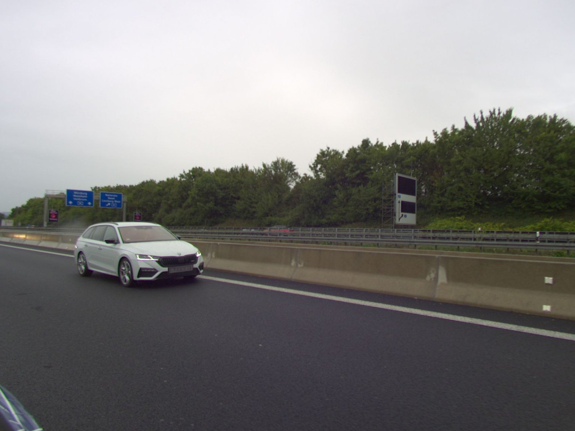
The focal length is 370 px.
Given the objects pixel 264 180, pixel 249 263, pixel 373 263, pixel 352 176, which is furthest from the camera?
pixel 264 180

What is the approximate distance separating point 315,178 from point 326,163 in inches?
119

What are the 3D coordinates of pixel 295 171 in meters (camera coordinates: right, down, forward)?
(1.51, -7.81, 68.70)

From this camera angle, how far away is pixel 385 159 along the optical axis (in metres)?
50.8

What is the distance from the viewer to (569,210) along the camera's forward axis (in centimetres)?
3734

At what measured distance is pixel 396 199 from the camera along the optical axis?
1865 inches

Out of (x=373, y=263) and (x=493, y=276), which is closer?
(x=493, y=276)

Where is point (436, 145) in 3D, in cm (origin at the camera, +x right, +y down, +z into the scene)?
(1901, -863, 4681)

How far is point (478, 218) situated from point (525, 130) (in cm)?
1054

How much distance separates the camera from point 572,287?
17.8 ft

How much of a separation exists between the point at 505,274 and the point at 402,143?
1887 inches

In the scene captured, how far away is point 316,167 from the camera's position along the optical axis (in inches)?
2384

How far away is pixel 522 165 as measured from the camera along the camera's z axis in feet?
125

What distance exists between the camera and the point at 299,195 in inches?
2436

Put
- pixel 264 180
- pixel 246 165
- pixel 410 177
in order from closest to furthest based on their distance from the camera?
pixel 410 177, pixel 264 180, pixel 246 165

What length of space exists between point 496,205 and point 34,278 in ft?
144

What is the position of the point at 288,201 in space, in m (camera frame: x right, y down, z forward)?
(0.23, -2.28, 64.12)

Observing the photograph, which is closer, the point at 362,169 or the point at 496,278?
the point at 496,278

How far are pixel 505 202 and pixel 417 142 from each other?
1428 cm

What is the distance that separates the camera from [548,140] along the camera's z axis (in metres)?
37.4

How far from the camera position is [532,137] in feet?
132

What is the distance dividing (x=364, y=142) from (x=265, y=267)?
4803 cm

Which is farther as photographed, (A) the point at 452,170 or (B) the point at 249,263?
(A) the point at 452,170
